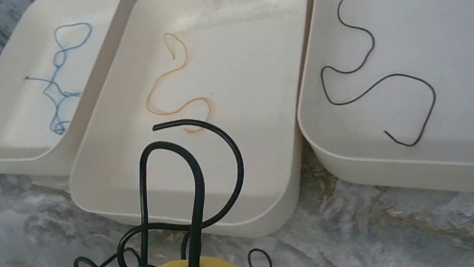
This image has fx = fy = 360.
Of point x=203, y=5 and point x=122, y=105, point x=203, y=5 is lower.
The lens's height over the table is 14.1 in.
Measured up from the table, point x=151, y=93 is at 0.0 in.
